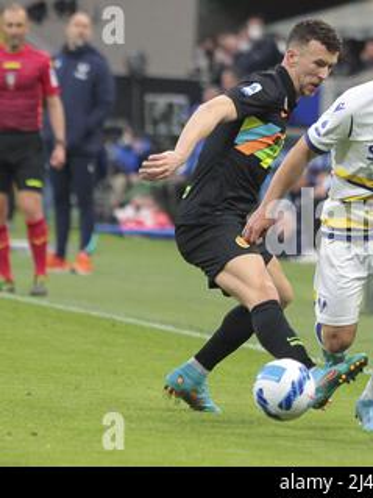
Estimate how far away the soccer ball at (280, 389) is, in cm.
939.1
